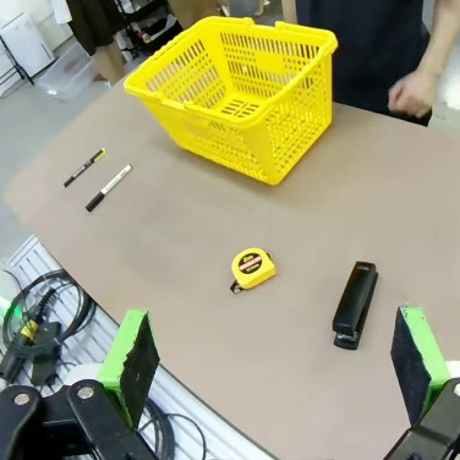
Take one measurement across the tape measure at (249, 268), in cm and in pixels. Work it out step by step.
Real size: about 5.9 cm
Edge pixels: (234, 276), (269, 258)
Size in the image = sqrt((269 - 234)^2 + (276 - 258)^2) = 39 px
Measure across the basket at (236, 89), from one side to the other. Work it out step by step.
Real size: about 27.6 cm
Edge pixels: (205, 157), (259, 26)
Size in the image = sqrt((259 - 205)^2 + (157 - 26)^2) = 142 px
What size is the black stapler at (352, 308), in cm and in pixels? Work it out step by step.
Real size: about 11.9 cm
Edge pixels: (341, 346), (366, 263)
Size in the image = sqrt((366 - 341)^2 + (346 - 263)^2) = 87 px
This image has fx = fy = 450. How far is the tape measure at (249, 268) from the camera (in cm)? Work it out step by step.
Depth = focal length * real size / size in the image = 450 * 5.9 / 39 = 68.1 cm
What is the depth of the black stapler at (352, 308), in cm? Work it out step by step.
Depth = focal length * real size / size in the image = 450 * 11.9 / 87 = 61.6 cm
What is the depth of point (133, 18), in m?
2.987
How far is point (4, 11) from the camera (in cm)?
342.1
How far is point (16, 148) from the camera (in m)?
2.898
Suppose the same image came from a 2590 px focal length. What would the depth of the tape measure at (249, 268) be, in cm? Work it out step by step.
Depth = focal length * real size / size in the image = 2590 * 5.9 / 39 = 391.8 cm
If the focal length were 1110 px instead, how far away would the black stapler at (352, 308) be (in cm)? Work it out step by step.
Depth = focal length * real size / size in the image = 1110 * 11.9 / 87 = 151.8 cm
